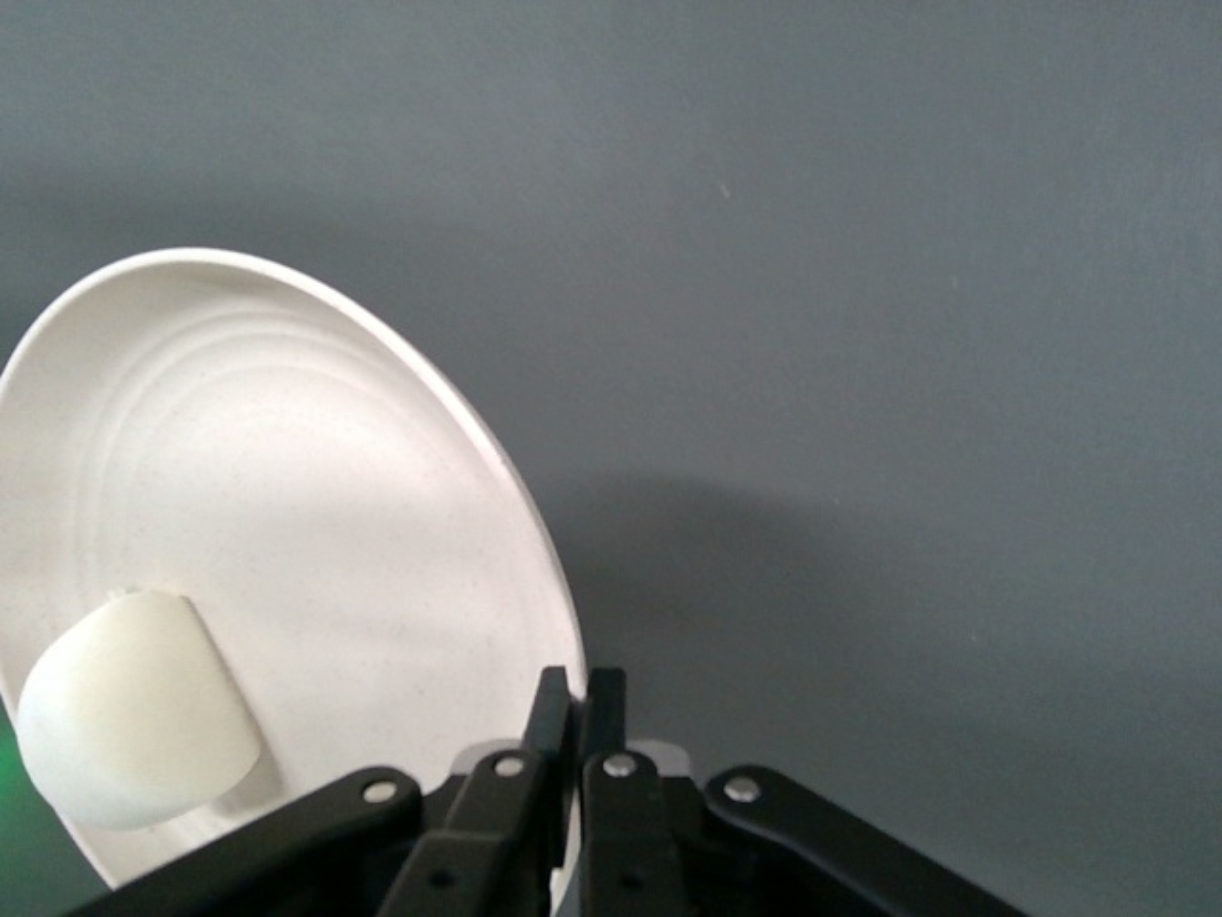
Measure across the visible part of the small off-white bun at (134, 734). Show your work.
Real size ~ 5.6 cm
Endpoints: (76, 623), (176, 814)
Apparent size = sqrt((176 - 76)**2 + (814 - 623)**2) = 216 px
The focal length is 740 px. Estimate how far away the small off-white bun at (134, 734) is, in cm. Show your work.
Distance = focal length * real size / apparent size = 740 * 5.6 / 216 = 19.2 cm
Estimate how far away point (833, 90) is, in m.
0.307
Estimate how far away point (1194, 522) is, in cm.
30.5
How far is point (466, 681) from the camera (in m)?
0.176
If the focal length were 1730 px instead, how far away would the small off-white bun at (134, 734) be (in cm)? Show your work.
Distance = focal length * real size / apparent size = 1730 * 5.6 / 216 = 44.9 cm
